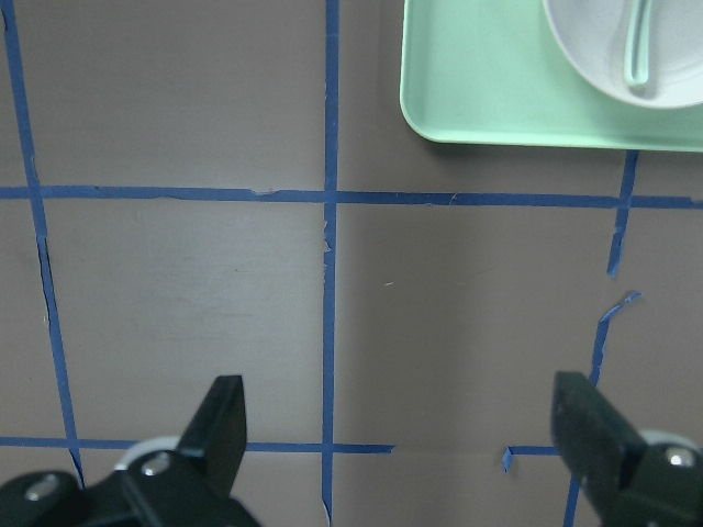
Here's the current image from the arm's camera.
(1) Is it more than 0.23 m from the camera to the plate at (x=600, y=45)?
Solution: yes
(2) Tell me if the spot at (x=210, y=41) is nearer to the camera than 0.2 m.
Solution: no
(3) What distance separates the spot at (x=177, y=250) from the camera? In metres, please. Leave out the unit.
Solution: 0.426
